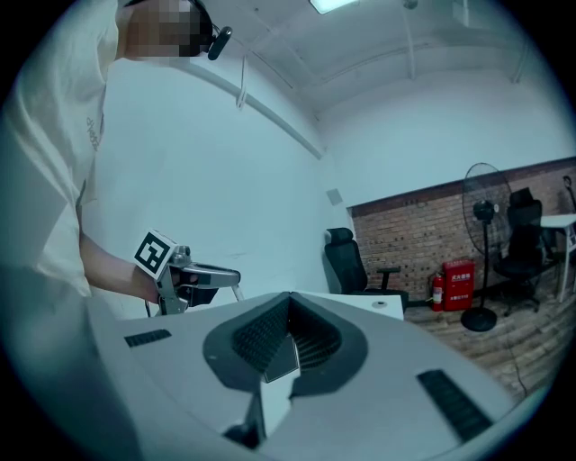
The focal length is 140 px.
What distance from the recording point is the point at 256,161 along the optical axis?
793mm

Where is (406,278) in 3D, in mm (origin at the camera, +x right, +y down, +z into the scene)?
(1456, 612, 1332)

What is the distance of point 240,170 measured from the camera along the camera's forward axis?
68.7 cm

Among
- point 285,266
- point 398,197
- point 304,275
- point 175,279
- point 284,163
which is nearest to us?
point 175,279

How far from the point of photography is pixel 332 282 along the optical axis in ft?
4.37

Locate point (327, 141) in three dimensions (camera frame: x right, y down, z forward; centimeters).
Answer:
(57.6, -133.7, 182.7)

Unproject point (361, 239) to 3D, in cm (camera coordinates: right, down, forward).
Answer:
(97.1, 12.9, 171.0)

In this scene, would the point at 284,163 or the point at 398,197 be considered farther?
the point at 398,197

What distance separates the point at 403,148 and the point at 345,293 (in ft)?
5.94

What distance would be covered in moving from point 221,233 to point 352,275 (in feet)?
3.91

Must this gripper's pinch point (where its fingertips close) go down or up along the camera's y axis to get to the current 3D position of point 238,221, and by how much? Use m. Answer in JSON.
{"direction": "up", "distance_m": 0.089}

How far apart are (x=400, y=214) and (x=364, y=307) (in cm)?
150.2

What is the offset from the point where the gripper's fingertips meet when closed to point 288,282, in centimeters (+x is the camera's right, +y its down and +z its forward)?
(0.2, 27.5, 70.7)

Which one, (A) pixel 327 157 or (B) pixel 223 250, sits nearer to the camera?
(B) pixel 223 250

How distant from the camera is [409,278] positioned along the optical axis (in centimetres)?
130.4

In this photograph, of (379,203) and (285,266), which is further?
(379,203)

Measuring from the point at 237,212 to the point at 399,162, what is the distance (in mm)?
1840

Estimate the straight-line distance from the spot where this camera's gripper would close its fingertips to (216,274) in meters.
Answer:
0.19

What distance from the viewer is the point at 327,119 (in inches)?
71.46

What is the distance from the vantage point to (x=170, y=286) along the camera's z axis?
0.593 feet

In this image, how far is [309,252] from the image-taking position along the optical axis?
3.508ft

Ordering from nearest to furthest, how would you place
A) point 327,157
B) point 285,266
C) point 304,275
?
1. point 285,266
2. point 304,275
3. point 327,157

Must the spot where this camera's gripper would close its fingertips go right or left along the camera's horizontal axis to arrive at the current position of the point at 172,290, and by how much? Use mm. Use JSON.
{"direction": "left", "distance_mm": 198}

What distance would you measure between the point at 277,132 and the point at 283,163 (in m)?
0.34

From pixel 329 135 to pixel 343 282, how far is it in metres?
2.03

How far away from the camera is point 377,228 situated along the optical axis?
1.58 metres

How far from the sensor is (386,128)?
1.31m
